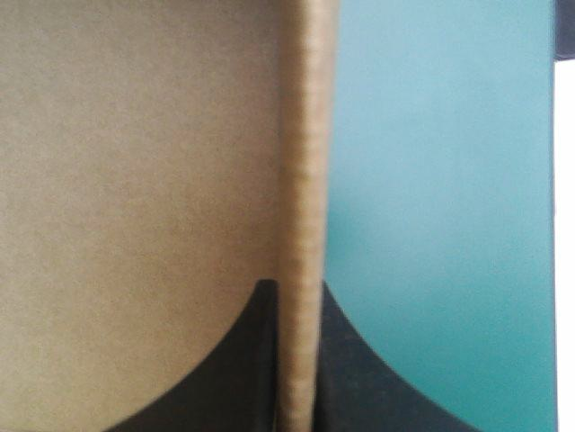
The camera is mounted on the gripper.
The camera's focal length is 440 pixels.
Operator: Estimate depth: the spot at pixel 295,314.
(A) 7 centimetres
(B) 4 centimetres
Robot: A
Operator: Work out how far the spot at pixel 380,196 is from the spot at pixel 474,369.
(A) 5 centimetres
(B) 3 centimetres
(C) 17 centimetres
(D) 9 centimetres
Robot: D
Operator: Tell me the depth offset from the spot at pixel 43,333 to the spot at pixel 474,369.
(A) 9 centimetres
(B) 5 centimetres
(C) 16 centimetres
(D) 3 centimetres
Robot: B
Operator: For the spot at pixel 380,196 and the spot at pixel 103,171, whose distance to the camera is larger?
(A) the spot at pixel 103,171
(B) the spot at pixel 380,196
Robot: B
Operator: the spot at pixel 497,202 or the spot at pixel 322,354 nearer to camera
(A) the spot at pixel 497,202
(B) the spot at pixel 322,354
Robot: B
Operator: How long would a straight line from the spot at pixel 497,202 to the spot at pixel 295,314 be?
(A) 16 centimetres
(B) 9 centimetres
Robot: A
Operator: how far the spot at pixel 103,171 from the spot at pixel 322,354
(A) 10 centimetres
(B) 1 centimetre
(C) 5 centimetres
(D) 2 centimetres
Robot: A
